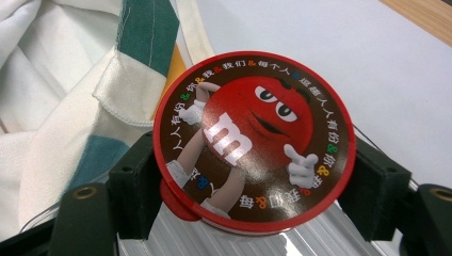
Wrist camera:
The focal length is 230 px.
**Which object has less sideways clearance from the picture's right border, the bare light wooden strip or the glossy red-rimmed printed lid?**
The bare light wooden strip

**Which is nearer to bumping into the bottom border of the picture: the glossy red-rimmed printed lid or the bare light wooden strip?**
The glossy red-rimmed printed lid

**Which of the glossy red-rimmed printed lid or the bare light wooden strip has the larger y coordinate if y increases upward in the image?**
The bare light wooden strip

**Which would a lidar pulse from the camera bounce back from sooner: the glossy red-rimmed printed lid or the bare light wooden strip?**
The glossy red-rimmed printed lid

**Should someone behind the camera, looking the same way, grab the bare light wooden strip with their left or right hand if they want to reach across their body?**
Left

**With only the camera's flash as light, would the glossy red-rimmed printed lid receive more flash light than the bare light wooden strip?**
Yes

